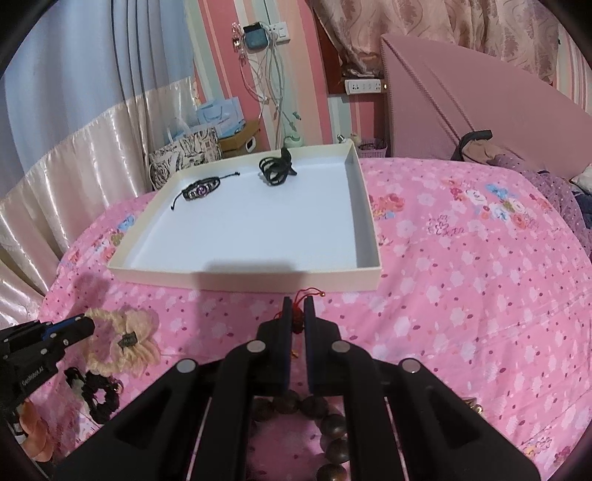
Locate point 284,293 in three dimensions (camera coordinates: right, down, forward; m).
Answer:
(-0.011, 0.046, 0.205)

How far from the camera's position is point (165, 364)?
0.543 ft

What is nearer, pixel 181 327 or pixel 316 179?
pixel 181 327

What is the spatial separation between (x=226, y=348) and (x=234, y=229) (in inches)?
5.96

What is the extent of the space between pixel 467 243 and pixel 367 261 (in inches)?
4.64

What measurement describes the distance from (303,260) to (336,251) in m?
0.034

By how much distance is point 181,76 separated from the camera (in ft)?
2.345

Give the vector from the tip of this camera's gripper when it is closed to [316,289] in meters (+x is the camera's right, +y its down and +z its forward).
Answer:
(0.016, 0.004, 0.066)

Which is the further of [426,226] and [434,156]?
[434,156]

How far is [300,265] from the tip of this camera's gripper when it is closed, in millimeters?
96

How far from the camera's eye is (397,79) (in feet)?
1.982

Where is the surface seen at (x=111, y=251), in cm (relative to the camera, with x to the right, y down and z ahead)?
(-32.1, 1.4, 30.1)

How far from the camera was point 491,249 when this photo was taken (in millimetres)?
178

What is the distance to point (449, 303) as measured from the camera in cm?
16.0

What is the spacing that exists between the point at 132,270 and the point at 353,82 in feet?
2.988

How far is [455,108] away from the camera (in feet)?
2.006

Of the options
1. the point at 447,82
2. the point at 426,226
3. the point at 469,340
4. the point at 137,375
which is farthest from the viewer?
the point at 447,82

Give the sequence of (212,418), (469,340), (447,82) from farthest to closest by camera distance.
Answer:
(447,82) > (469,340) > (212,418)

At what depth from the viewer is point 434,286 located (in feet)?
0.571

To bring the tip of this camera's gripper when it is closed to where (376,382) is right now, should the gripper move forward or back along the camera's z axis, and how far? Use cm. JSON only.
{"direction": "back", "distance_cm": 7.6}

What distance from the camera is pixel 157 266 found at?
260mm

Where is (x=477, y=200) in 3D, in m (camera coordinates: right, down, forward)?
(0.239, -0.057, 0.228)

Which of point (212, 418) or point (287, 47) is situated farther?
point (287, 47)

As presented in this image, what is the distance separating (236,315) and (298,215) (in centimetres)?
13.9

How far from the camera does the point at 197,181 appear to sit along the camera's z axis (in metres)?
0.385

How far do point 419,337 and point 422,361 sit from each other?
20 mm

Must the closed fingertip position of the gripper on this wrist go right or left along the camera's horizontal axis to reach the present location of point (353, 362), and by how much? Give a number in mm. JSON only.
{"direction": "right", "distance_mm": 17}
